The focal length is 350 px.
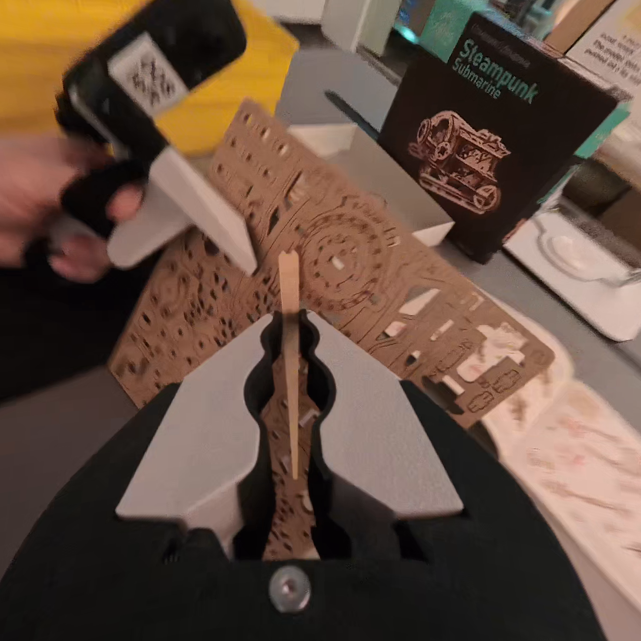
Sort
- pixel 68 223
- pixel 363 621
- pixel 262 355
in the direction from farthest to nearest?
pixel 68 223 > pixel 262 355 > pixel 363 621

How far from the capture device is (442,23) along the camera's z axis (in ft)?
1.18

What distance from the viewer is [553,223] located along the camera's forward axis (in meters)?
0.53

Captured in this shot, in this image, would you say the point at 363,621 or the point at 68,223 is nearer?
the point at 363,621

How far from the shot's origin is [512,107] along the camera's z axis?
0.34m

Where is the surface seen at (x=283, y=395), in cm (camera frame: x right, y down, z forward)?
(-1.8, 3.7, 16.3)

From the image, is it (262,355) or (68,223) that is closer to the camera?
(262,355)

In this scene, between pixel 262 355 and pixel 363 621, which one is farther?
pixel 262 355

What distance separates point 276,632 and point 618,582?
32.1 cm

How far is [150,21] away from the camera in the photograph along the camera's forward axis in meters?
0.20

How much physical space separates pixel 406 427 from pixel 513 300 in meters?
0.38

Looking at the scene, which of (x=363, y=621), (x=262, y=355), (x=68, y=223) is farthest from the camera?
(x=68, y=223)

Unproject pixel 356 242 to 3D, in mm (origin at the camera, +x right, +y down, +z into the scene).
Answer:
(14, -31, 149)

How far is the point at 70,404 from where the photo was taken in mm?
204

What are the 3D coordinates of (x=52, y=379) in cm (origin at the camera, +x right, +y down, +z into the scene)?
(-16.7, 3.8, 20.3)

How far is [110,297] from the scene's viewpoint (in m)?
0.24

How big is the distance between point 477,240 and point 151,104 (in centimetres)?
33.9

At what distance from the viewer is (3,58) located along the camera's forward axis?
23.0 cm

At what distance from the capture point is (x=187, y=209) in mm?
152

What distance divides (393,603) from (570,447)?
327mm

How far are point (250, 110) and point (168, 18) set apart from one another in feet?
0.30

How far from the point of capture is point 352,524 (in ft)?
0.22

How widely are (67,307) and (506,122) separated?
0.40 metres
